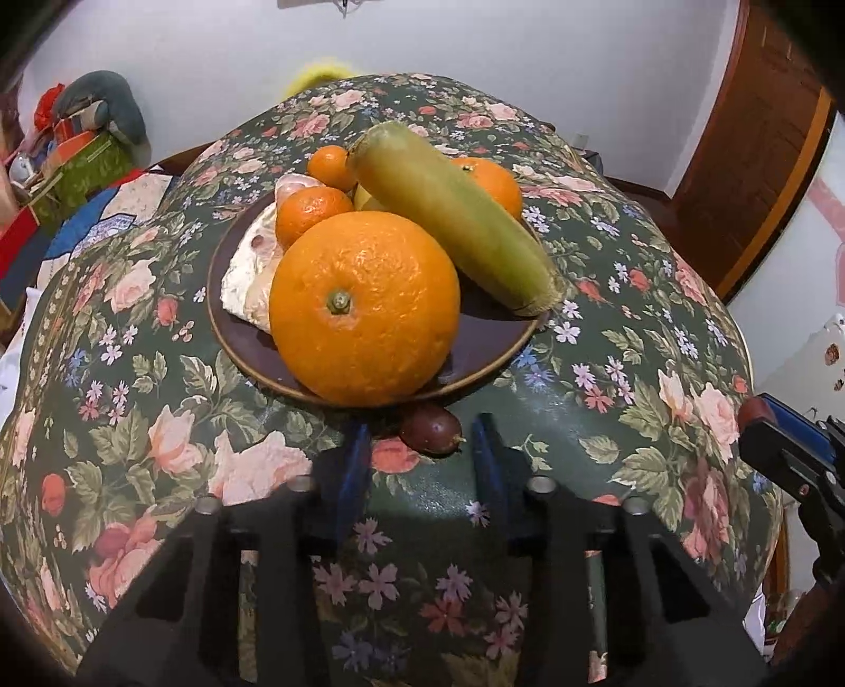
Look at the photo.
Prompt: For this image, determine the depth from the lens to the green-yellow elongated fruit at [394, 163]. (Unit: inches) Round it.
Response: That's 5 in.

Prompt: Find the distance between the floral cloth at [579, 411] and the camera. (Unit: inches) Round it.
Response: Estimated at 5 in.

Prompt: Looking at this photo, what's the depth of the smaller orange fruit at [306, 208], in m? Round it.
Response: The depth is 0.12 m.

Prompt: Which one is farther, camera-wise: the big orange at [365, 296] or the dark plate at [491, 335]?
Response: Probably the dark plate.

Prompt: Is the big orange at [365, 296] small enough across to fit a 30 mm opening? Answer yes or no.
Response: no

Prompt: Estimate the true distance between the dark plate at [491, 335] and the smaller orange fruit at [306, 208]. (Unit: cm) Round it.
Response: 10 cm

